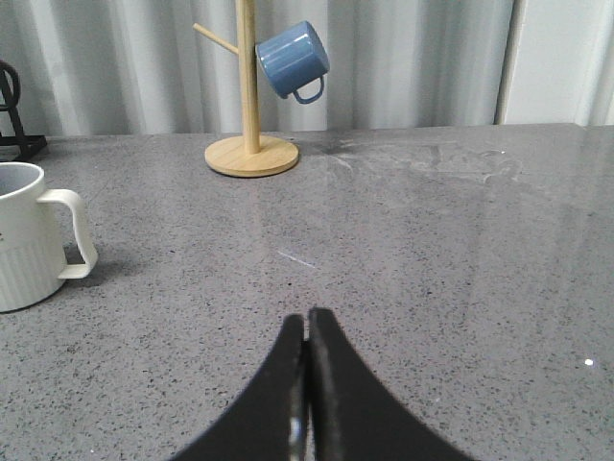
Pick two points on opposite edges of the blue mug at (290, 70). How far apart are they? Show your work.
Actual size ~ 8.0 cm
Edge pixels: (269, 81), (326, 52)
Size in the image = sqrt((326 - 269)**2 + (81 - 52)**2) = 64 px
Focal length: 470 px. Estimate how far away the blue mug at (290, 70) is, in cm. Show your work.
Depth = focal length * actual size / size in the image = 470 * 8.0 / 64 = 58.8 cm
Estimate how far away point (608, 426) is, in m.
0.270
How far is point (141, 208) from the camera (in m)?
0.524
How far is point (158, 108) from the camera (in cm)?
74.3
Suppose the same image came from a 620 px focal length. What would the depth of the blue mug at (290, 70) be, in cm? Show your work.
Depth = focal length * actual size / size in the image = 620 * 8.0 / 64 = 77.5 cm
